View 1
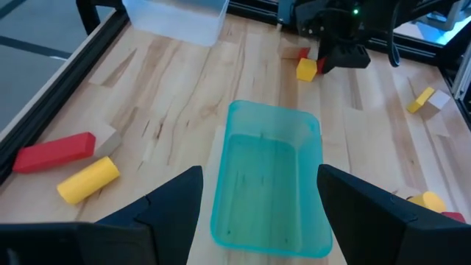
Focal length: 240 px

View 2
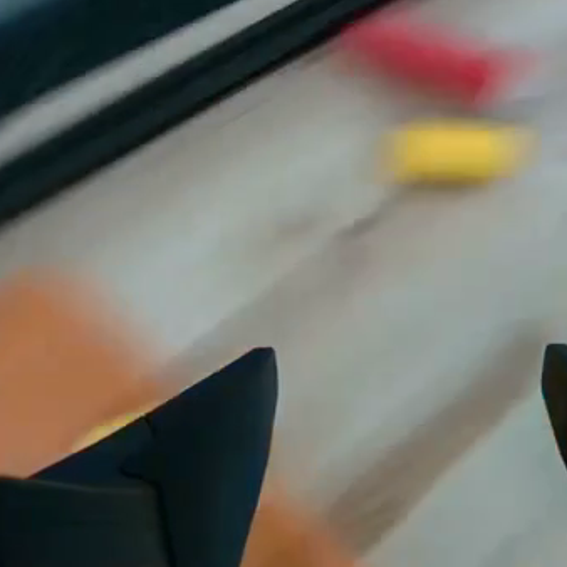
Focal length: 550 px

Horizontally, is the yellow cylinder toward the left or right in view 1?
left
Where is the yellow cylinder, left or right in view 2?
right
